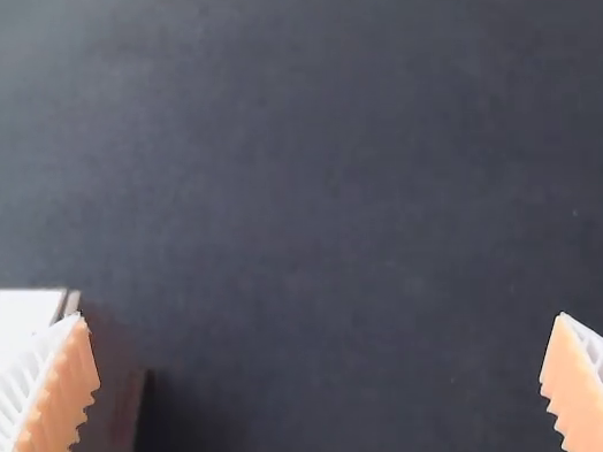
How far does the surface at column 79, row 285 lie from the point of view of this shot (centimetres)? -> approximately 40.4 centimetres
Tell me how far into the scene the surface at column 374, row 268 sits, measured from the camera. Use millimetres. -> approximately 365 millimetres
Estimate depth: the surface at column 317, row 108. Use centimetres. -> approximately 45.8 centimetres
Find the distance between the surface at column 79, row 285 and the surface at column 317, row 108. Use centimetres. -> approximately 21.1 centimetres
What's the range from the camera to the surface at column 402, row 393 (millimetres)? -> approximately 315 millimetres
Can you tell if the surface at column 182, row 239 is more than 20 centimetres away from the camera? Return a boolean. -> true
